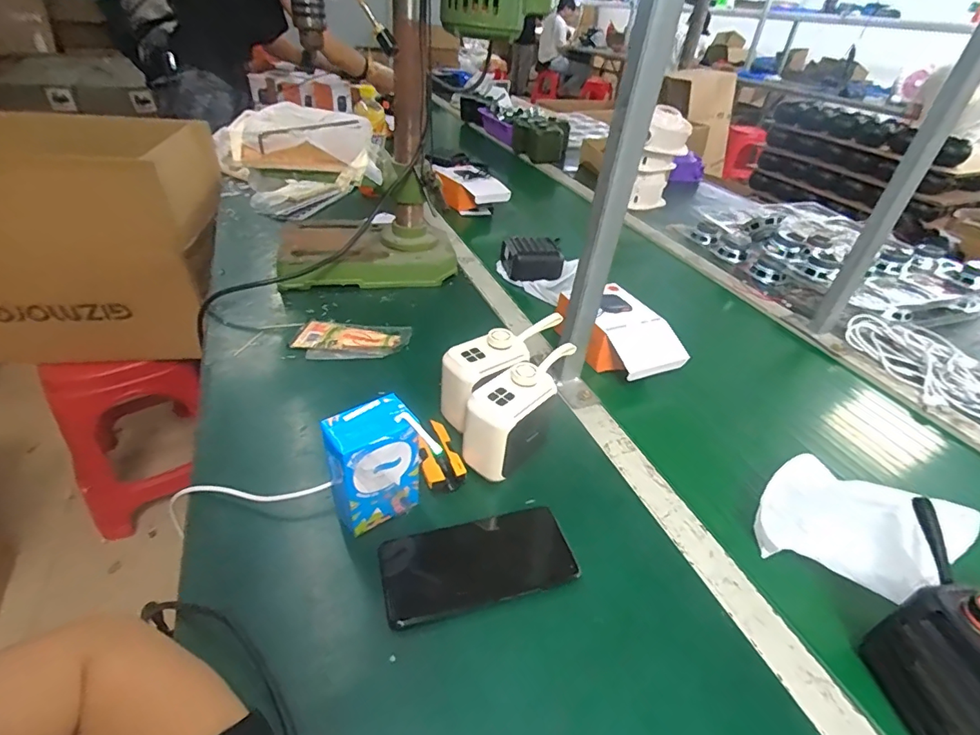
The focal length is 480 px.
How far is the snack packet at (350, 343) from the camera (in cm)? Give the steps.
Edges: (294, 338), (404, 346)
Actual size across the line of sight ≈ 14.7 cm
Size in the image = sqrt((404 - 294)^2 + (346 - 338)^2) = 110 px
Depth = focal length * actual size / size in the image = 480 * 14.7 / 110 = 64.1 cm
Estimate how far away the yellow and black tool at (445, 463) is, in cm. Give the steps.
Edges: (429, 420), (461, 484)
Actual size across the line of sight ≈ 7.1 cm
Size in the image = sqrt((461 - 429)^2 + (484 - 420)^2) = 72 px
Depth = focal length * actual size / size in the image = 480 * 7.1 / 72 = 47.3 cm
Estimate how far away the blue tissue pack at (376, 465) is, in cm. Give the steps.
Edges: (357, 405), (391, 518)
Actual size across the line of sight ≈ 9.8 cm
Size in the image = sqrt((391 - 357)^2 + (518 - 405)^2) = 118 px
Depth = focal length * actual size / size in the image = 480 * 9.8 / 118 = 39.9 cm
